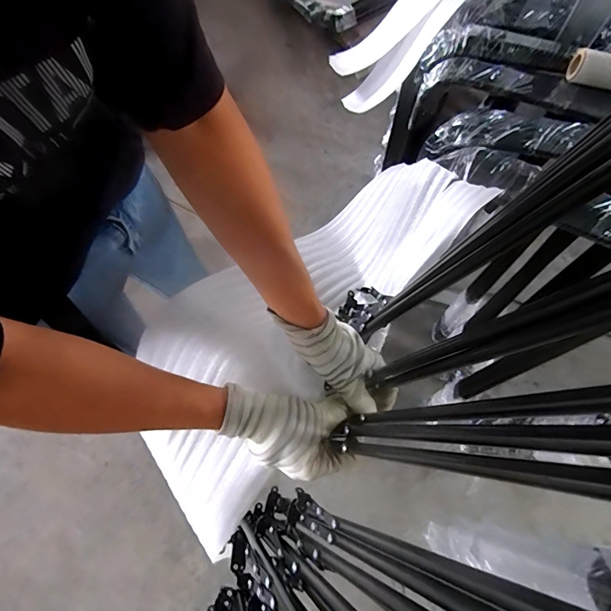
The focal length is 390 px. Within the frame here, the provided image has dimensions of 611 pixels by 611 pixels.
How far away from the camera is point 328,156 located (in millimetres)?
1559

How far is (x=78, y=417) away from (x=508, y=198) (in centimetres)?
49.3

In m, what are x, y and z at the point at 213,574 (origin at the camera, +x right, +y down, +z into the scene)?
(-0.241, 0.708, 1.026)

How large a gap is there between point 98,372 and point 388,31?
81.4cm

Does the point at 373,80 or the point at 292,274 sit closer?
the point at 292,274

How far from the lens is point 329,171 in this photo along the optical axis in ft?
5.021

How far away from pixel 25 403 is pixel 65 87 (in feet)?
0.704

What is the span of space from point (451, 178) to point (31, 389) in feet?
1.513

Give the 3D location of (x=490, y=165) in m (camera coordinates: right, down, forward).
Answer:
(0.228, -0.172, 0.481)

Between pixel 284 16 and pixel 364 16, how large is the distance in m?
0.396

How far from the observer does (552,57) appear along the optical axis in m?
0.545

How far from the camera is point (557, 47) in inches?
21.27

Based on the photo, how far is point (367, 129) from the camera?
1554mm

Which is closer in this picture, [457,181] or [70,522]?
[457,181]

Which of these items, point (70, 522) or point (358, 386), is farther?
point (70, 522)

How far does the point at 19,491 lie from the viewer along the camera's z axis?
3.565 ft

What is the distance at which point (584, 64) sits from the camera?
0.528 meters

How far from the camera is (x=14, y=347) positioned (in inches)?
11.04

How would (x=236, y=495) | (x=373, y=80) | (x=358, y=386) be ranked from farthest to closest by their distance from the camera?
1. (x=373, y=80)
2. (x=236, y=495)
3. (x=358, y=386)

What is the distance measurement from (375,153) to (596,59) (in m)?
1.033

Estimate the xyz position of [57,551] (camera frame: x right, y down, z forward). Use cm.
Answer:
(-65.8, 65.4, 103.7)

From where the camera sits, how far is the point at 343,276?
516 millimetres

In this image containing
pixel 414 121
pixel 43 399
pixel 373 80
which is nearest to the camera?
pixel 43 399
